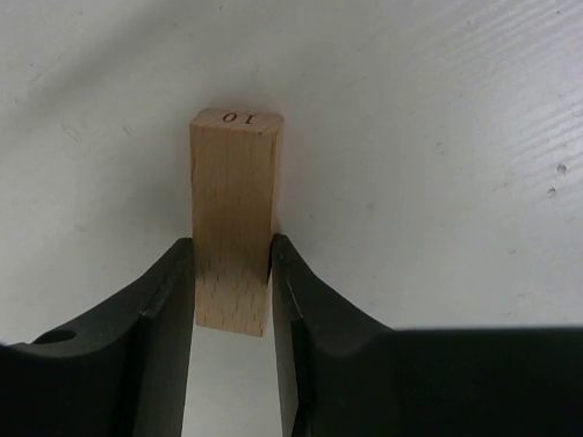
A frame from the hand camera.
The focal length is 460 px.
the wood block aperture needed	2.4 centimeters
